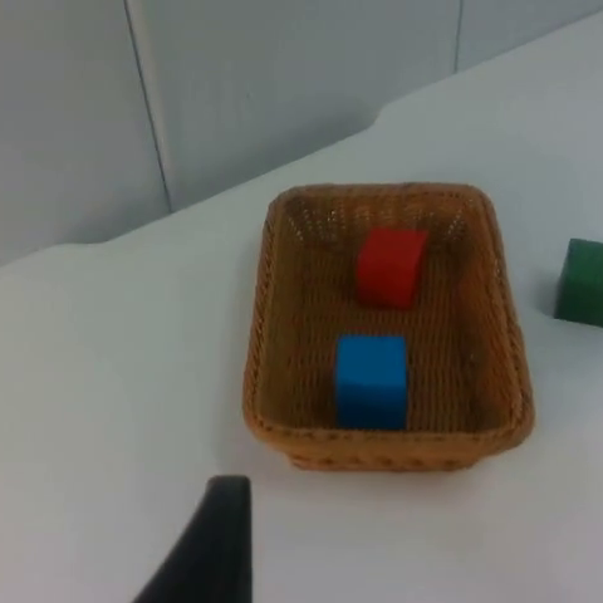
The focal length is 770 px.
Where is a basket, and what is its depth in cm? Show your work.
Position in the image: (258, 364)
Edges: (251, 327), (519, 327)
Span in the image = 519 - 251 = 268 px
Real span ≈ 19.5 cm
Distance from the camera = focal length × real span / span in the image = 770 × 19.5 / 268 = 56.0 cm
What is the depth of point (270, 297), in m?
0.607
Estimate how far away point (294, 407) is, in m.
0.591
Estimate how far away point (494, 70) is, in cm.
94.9
